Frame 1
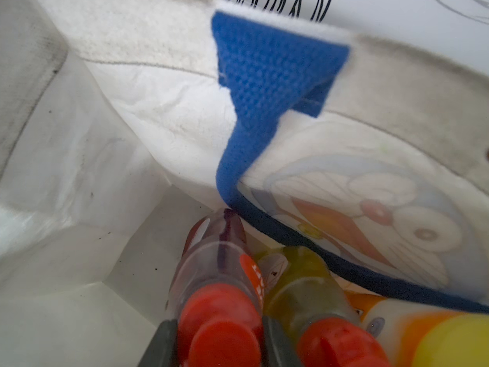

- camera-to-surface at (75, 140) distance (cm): 11.0
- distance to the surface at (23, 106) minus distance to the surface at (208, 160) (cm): -6.9
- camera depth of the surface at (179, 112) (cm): 11.9
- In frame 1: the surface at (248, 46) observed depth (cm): 7.2
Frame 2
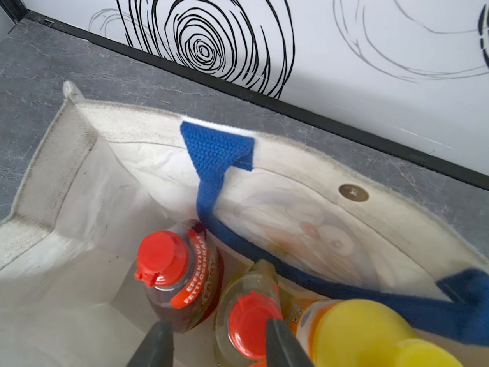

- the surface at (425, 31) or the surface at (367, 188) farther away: surface at (425, 31)
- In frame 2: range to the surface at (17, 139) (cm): 38.5
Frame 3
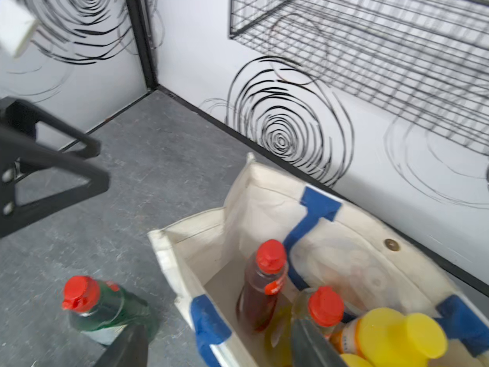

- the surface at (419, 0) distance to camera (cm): 32.1
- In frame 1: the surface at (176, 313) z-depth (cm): 9.3
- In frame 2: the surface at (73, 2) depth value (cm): 46.2
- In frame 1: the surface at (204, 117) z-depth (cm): 11.7
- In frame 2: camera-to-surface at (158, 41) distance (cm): 45.9
